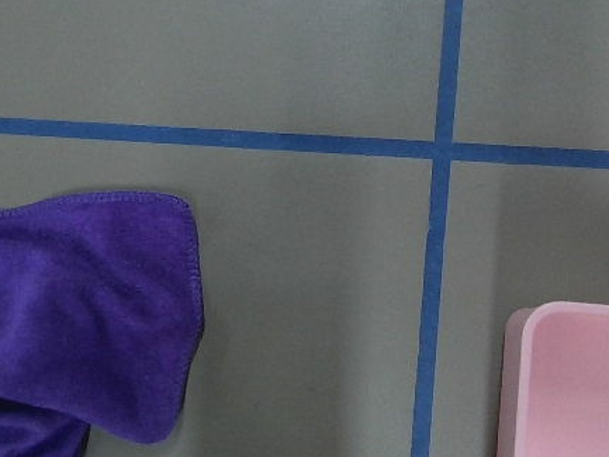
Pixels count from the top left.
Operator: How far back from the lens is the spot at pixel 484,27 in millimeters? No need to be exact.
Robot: 361 millimetres.
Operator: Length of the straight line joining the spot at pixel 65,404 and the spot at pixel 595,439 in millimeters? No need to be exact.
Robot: 275 millimetres.
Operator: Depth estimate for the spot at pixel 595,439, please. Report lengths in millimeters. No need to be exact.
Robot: 338 millimetres.
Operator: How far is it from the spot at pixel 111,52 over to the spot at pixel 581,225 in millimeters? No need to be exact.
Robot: 289 millimetres.
